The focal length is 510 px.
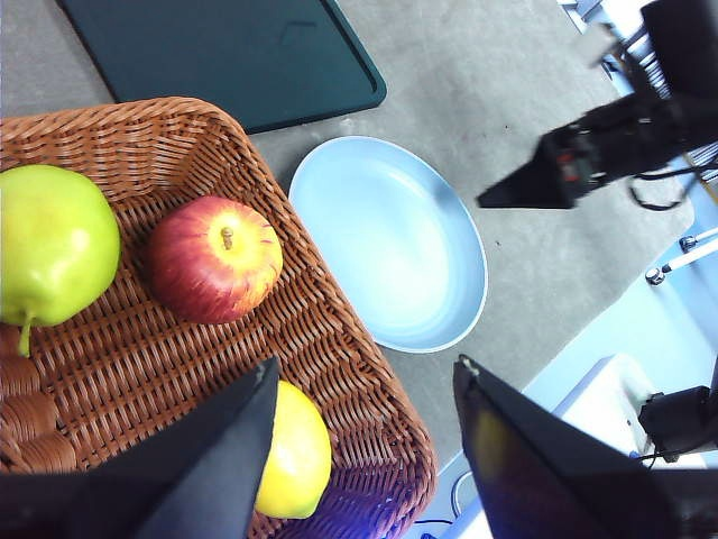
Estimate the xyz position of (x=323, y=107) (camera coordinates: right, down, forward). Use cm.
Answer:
(-4.1, -15.4, 48.1)

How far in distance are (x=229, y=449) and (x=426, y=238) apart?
0.420 m

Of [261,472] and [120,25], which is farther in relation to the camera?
[120,25]

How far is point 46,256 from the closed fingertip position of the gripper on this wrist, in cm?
17.8

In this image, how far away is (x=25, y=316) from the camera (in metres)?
0.234

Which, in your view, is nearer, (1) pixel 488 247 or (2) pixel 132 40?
(2) pixel 132 40

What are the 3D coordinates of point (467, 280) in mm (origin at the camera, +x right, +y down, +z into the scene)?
(95, 9, 484)

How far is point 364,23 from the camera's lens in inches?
22.77

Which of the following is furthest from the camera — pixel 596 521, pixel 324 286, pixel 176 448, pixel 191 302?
pixel 324 286

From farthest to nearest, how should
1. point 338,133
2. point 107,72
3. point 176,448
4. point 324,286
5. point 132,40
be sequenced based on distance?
point 338,133 > point 132,40 > point 107,72 > point 324,286 > point 176,448

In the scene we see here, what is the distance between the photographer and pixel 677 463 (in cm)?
53.0

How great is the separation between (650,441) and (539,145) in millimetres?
344

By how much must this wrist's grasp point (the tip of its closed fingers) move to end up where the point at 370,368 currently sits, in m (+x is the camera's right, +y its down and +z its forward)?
(0.002, 0.036, 0.190)

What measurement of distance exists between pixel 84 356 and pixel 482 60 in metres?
0.608

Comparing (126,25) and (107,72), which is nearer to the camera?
(107,72)

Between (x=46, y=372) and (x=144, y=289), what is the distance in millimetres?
70

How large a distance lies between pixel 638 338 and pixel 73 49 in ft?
6.742

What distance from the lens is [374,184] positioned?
480mm

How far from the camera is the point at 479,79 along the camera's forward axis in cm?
66.3

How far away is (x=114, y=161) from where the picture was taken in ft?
1.041

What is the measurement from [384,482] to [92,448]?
166 mm

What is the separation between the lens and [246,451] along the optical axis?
84 millimetres

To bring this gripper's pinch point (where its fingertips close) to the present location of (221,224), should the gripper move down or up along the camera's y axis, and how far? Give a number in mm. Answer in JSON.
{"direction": "up", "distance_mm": 53}

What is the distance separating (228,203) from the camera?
29.3 cm

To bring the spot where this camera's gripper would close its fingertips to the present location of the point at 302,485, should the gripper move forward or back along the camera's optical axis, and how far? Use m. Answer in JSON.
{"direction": "forward", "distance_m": 0.129}

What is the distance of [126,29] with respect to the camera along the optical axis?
1.302 feet

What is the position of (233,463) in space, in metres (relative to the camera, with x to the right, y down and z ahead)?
(-0.022, 0.031, 0.083)
